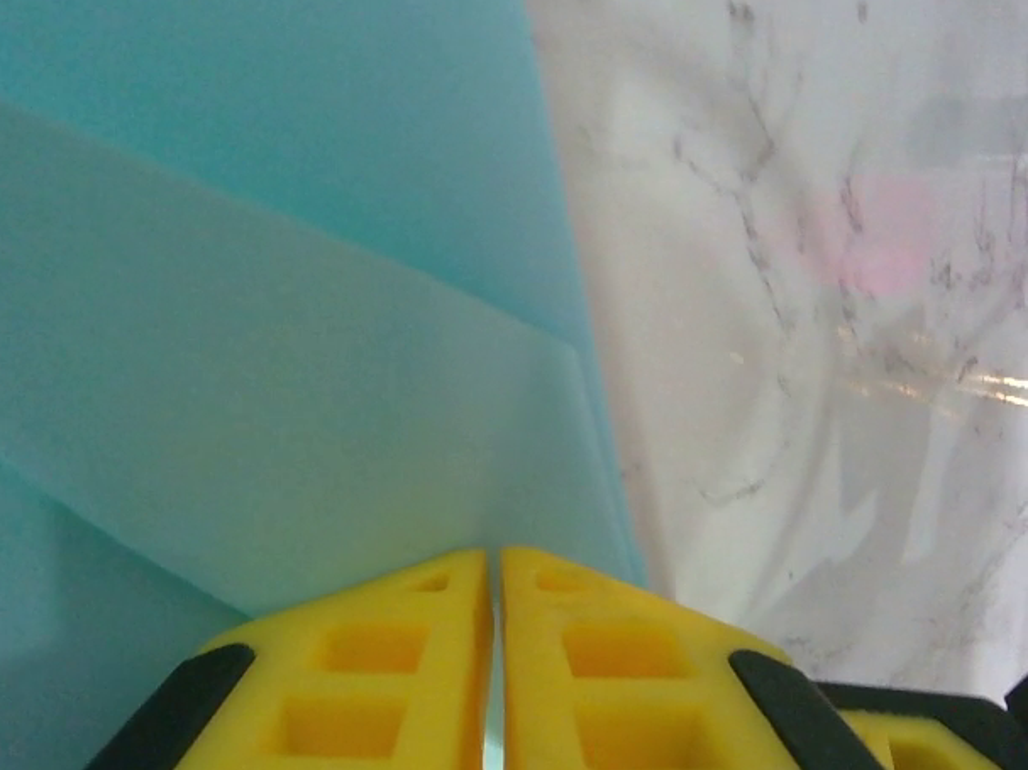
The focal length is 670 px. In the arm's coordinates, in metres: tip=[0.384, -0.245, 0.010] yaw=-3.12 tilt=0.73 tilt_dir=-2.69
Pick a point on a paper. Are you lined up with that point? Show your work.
Paper: at (283, 344)
Going straight down, the gripper lands at: (490, 581)
Error right in the picture ≈ -0.028 m
Error up in the picture ≈ 0.038 m
Picture right, in the arm's axes = (cos(yaw), sin(yaw)) = (cos(-3.12), sin(-3.12)) = (-1.000, -0.022)
Picture up, in the arm's axes = (-sin(yaw), cos(yaw)) = (0.022, -1.000)
Move = error right · picture right + error up · picture up = -0.028 · (-1.000, -0.022) + 0.038 · (0.022, -1.000) = (0.029, -0.037) m
New position = tip + move = (0.384, -0.245) + (0.029, -0.037) = (0.413, -0.282) m
Length of the move = √(0.029² + (-0.037)²) = 0.047 m
Lined up (within 0.02 m)? 0.047 ≥ 0.02, so no
